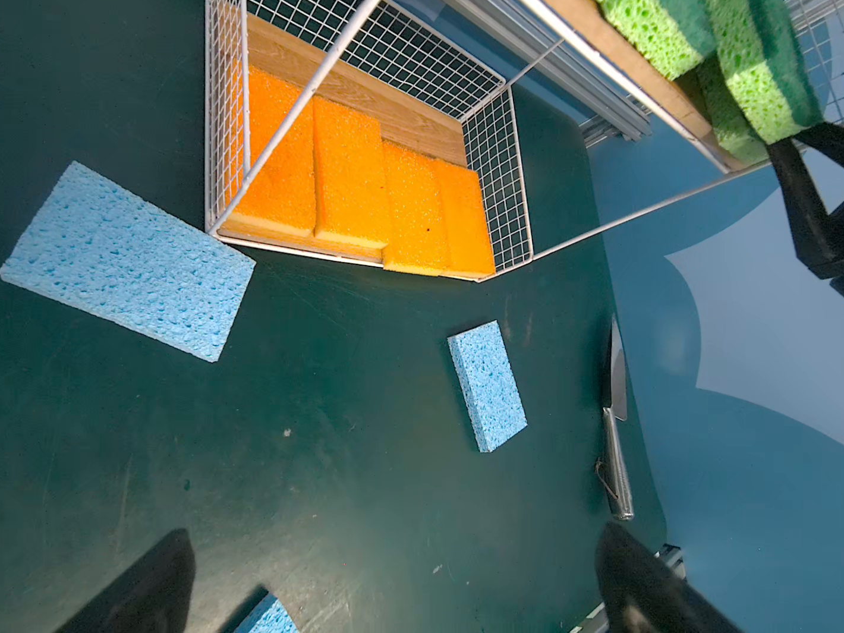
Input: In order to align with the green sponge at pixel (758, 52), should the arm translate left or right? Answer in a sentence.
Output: That's right.
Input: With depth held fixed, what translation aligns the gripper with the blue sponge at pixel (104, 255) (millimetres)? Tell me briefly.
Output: 174 mm left and 3 mm up in the gripper frame.
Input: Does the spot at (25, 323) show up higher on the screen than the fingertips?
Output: Yes.
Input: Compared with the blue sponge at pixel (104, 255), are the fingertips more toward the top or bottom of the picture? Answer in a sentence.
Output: The fingertips are closer to the bottom edge than the blue sponge at pixel (104, 255).
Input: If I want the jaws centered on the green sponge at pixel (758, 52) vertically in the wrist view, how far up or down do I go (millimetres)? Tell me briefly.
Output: 99 mm up in the tool frame.
